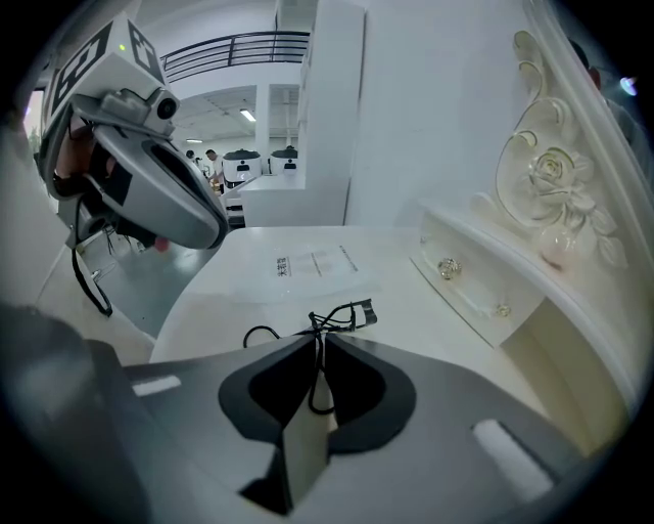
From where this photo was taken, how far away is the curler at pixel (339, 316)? From the viewpoint of this photo, the curler at pixel (339, 316) is 5 inches away.
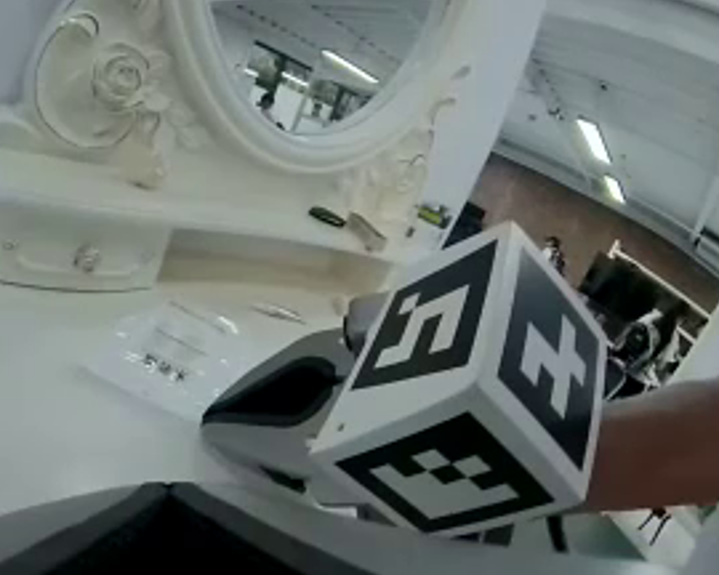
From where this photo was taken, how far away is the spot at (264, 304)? From the viewpoint of this photo, the spot at (264, 304) is 18 inches away.
